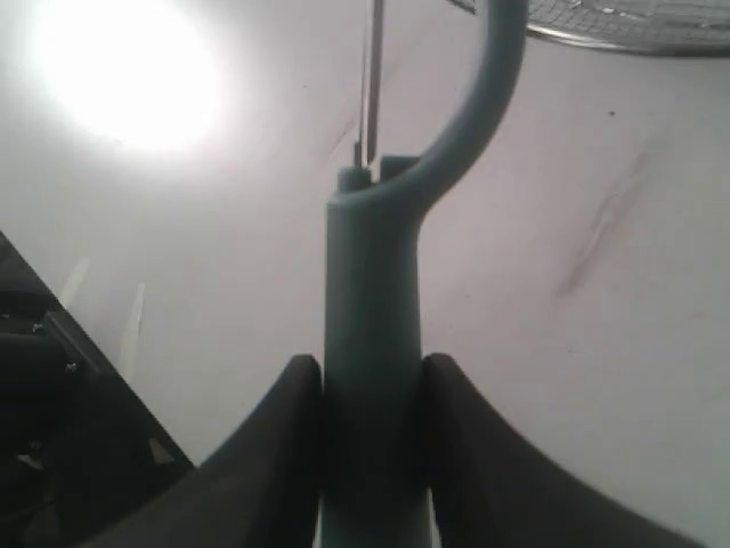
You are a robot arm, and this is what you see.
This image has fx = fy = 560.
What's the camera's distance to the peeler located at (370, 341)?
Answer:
0.101 m
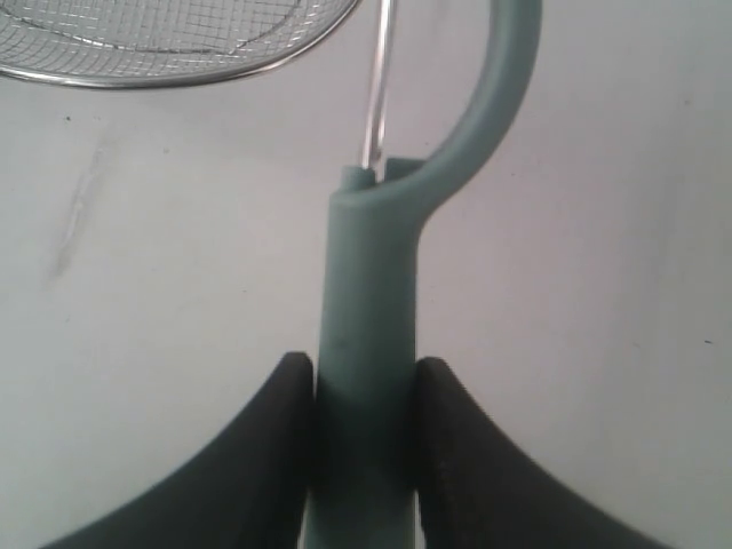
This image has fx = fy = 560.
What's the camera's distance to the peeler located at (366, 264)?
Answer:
0.108 m
